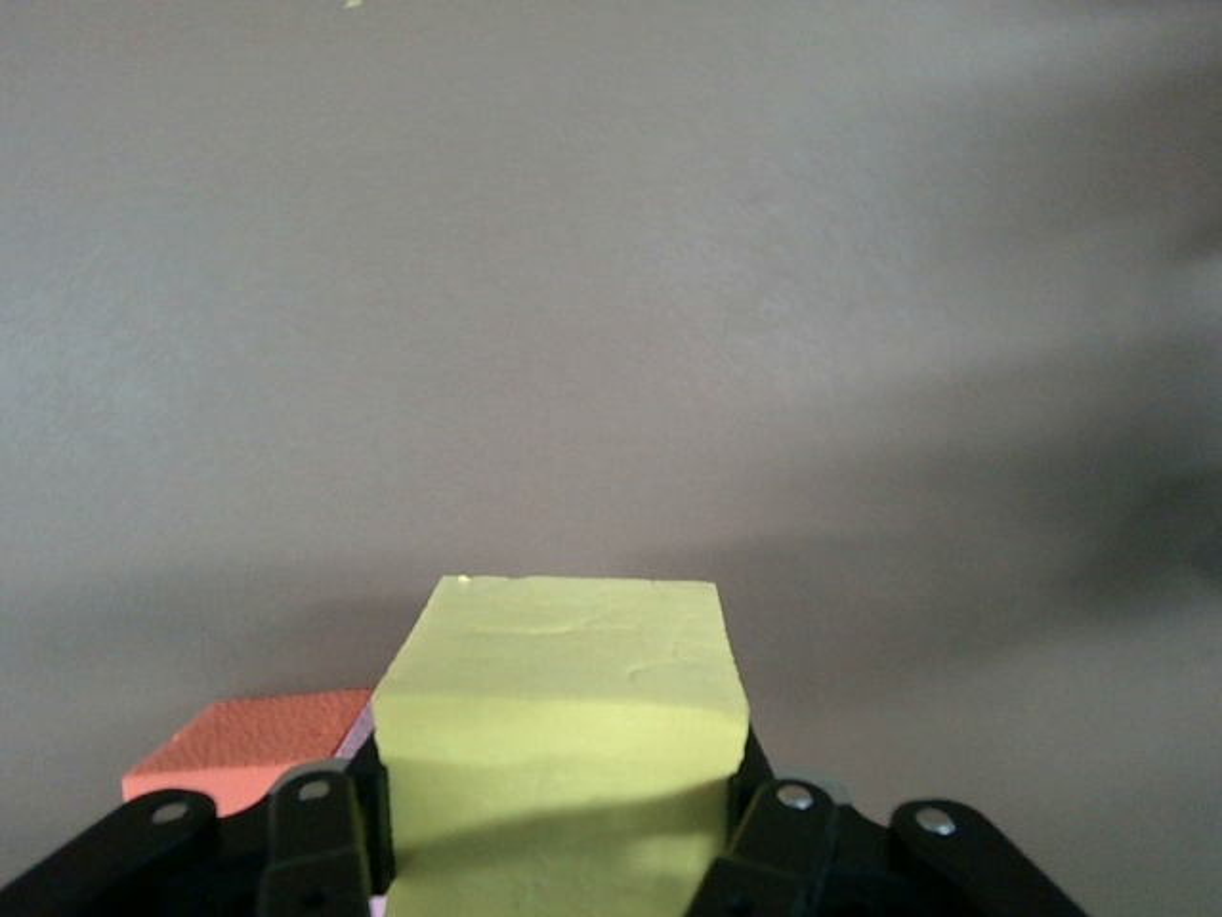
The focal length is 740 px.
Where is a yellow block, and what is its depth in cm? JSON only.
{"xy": [562, 717], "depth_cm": 12.5}
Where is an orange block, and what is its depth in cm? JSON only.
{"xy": [235, 749], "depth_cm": 22.2}
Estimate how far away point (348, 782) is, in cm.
11.5
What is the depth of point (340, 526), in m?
0.27
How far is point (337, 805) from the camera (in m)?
0.11
